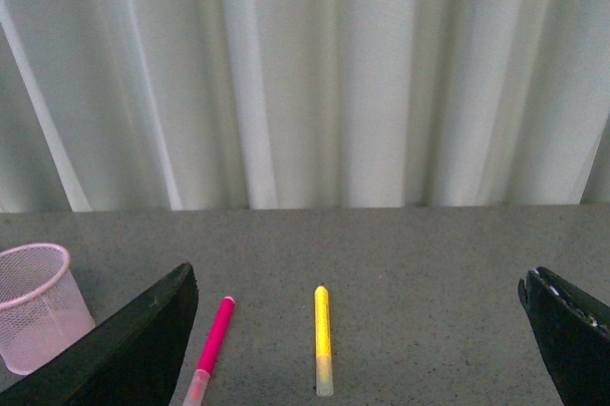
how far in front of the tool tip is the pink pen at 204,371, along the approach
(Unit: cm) 16.1cm
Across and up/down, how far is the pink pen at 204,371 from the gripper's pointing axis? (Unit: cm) left: 11.9cm and down: 26.8cm
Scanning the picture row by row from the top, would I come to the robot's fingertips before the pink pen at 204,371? yes
